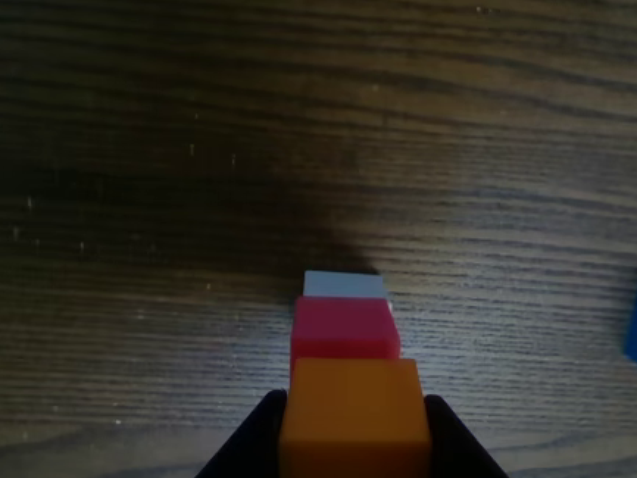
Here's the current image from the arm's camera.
How far off is the pale cube at (x=346, y=286) from whoever took this picture? Round it. Answer: 0.15 metres
the depth at the red cube at (x=346, y=333)? Round it. Answer: 0.11 metres
I'm wondering how far the surface at (x=414, y=281) is from the pale cube at (x=346, y=286). Round it. Answer: 0.03 metres
Depth of the surface at (x=86, y=347) from the viewer? Round it. Answer: 0.17 metres
